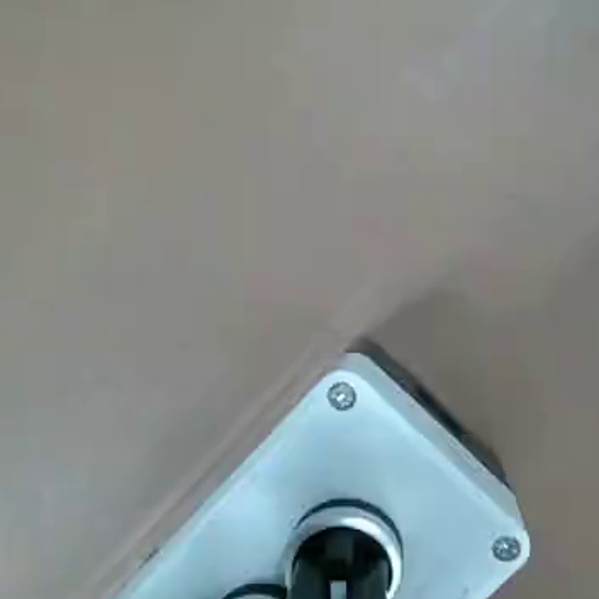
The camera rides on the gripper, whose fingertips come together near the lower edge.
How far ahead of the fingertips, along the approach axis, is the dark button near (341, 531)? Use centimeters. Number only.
0.5
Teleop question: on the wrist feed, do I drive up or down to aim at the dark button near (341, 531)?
up
